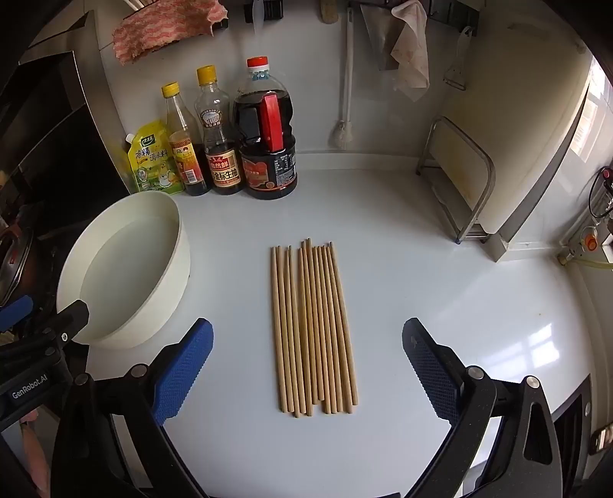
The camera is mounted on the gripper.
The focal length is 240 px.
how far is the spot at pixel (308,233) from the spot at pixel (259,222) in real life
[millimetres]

88

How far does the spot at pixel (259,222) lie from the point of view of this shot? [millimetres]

394

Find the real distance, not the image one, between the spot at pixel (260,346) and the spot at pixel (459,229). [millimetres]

373

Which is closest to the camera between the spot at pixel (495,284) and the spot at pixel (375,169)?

spot at pixel (495,284)

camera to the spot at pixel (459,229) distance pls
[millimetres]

353

